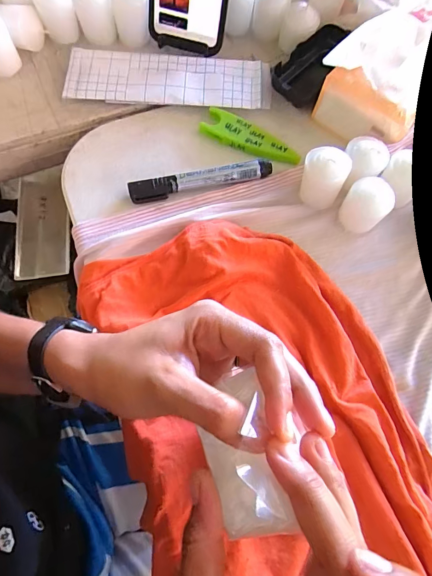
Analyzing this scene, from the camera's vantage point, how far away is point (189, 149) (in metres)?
0.357

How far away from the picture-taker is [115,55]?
37.8 cm

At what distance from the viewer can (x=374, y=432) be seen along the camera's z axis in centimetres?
25.8

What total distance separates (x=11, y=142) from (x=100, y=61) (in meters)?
0.126

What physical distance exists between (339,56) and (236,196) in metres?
0.165

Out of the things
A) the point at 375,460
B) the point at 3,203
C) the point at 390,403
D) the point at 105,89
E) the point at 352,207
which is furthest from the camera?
the point at 3,203

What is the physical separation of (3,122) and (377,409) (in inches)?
16.86

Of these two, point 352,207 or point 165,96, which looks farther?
point 165,96

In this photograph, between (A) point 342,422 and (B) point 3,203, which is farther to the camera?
(B) point 3,203

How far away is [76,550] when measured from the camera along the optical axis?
34.2 centimetres

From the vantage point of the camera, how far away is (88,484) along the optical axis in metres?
0.380

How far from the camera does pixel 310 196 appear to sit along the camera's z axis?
331mm

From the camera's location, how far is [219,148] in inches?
14.10

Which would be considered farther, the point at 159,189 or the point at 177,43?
the point at 177,43

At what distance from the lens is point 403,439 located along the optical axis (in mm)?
270

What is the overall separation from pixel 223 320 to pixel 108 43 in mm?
382

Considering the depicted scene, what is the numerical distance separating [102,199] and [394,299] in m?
0.283

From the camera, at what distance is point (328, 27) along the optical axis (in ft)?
1.291

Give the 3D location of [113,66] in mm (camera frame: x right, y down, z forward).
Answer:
(-106, -231, 372)

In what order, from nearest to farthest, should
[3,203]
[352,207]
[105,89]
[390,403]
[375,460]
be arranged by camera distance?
[375,460]
[390,403]
[352,207]
[105,89]
[3,203]

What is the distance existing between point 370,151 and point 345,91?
3.06 inches

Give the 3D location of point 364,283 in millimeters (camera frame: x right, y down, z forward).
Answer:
(134, -4, 321)

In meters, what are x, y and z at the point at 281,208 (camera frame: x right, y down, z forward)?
(0.062, -0.075, 0.338)
